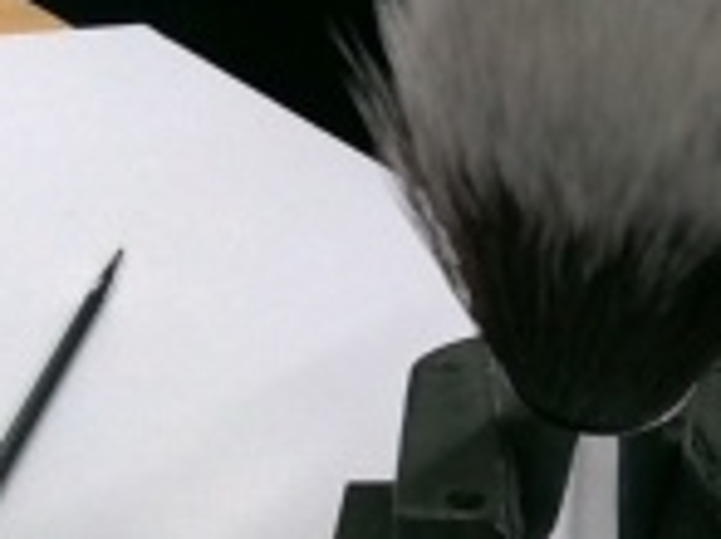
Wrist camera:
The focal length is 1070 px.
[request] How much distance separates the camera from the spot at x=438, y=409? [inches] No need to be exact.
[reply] 4 in.
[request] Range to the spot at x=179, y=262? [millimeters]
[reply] 412 mm.
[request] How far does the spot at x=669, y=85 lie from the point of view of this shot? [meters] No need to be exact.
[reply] 0.07 m.
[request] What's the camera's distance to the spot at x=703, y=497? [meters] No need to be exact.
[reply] 0.08 m.
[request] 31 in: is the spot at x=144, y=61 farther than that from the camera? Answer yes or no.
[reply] No.
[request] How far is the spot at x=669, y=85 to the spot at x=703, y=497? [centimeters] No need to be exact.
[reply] 3 cm.
